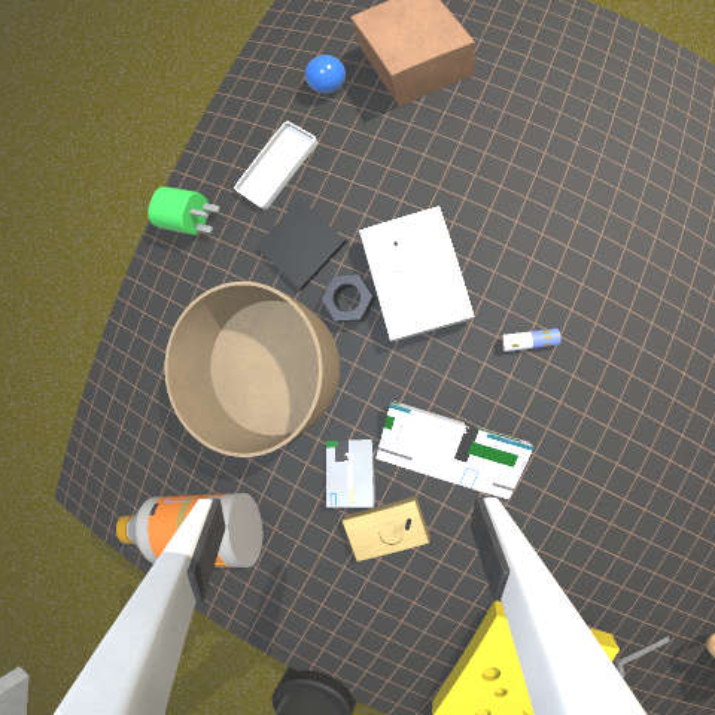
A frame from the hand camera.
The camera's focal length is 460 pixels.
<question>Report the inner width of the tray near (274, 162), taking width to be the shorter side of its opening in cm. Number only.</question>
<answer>3.8</answer>
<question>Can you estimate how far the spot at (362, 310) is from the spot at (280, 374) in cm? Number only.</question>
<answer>9.7</answer>
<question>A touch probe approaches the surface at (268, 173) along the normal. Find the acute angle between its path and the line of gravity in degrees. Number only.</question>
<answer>0</answer>
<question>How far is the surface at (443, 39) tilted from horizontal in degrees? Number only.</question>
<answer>0</answer>
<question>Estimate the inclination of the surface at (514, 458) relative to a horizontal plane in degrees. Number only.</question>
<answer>24</answer>
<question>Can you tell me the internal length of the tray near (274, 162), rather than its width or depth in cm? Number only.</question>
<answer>8.5</answer>
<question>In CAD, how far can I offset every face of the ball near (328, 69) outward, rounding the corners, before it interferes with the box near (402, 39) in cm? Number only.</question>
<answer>2.8</answer>
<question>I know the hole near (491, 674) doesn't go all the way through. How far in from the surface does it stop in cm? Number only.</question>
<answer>0.8</answer>
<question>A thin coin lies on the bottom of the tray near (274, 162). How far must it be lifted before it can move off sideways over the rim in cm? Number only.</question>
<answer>0.8</answer>
